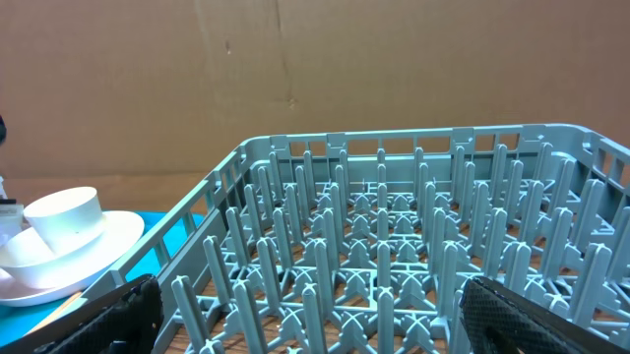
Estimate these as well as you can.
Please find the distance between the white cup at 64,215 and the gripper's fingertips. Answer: around 40.6 cm
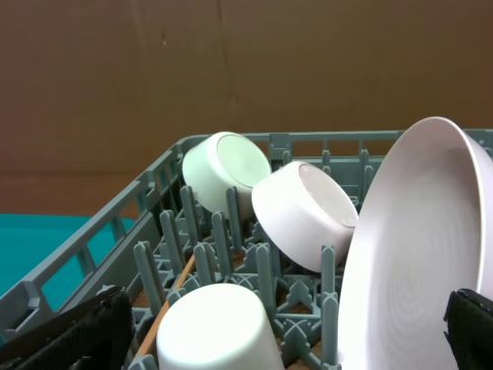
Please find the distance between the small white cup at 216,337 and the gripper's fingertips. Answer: around 7.8 cm
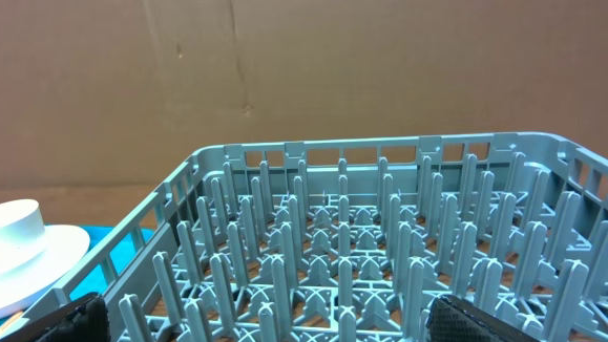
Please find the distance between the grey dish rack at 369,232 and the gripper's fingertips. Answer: around 34.6 cm
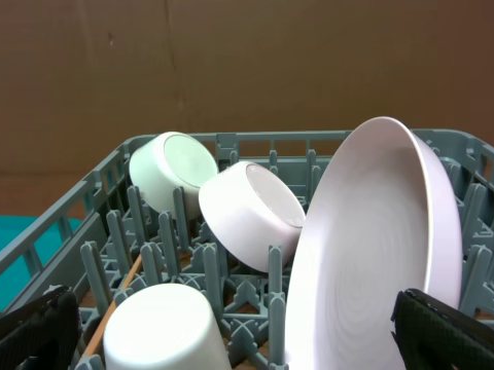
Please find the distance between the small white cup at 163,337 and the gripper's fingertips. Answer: around 7.8 cm
